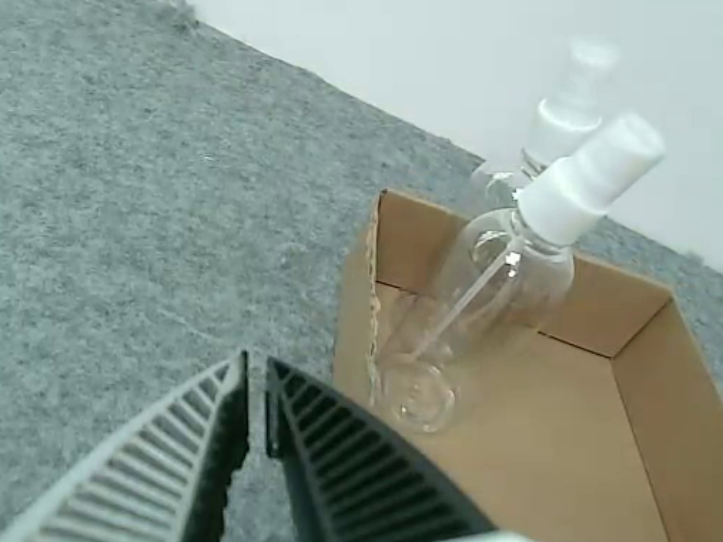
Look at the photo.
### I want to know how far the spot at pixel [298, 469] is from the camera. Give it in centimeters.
10.9

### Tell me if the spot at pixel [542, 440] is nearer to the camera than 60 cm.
yes

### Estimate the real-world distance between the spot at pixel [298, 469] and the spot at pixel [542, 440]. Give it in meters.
0.339

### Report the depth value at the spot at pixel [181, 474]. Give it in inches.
3.9

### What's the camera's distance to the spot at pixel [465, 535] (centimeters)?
8.8

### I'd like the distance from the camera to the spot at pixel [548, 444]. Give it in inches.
16.4

